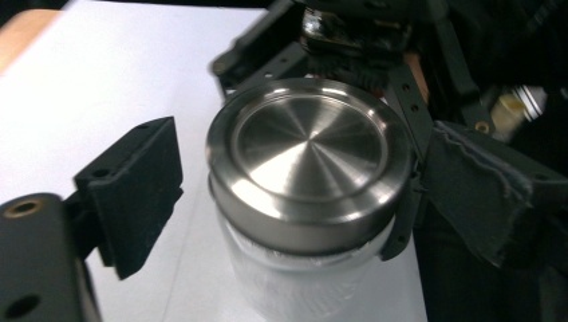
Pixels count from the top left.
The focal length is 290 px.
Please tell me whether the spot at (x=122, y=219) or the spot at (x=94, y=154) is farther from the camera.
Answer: The spot at (x=94, y=154) is farther.
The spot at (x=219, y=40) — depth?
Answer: Around 42.7 cm.
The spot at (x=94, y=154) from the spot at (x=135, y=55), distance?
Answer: 17.0 cm
